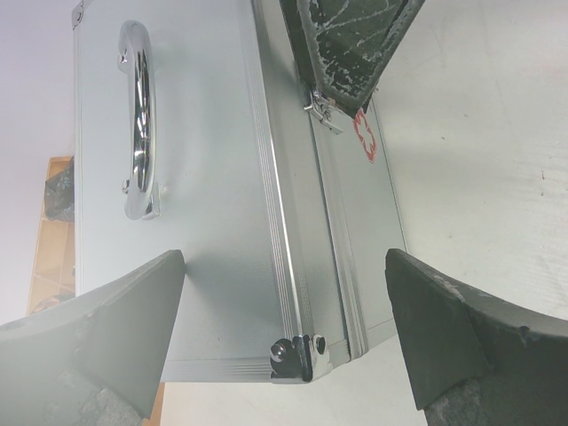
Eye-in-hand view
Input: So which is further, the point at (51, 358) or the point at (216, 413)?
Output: The point at (216, 413)
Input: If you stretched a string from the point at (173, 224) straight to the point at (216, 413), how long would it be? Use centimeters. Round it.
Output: 26 cm
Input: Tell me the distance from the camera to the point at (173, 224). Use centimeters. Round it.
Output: 16 cm
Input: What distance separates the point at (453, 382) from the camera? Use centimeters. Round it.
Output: 9 cm
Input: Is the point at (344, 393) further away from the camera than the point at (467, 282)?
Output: Yes
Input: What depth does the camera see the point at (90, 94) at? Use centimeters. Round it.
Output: 21 cm
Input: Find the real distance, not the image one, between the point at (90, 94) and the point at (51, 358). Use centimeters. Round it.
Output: 20 cm
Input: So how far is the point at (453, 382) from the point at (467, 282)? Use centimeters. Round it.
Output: 16 cm
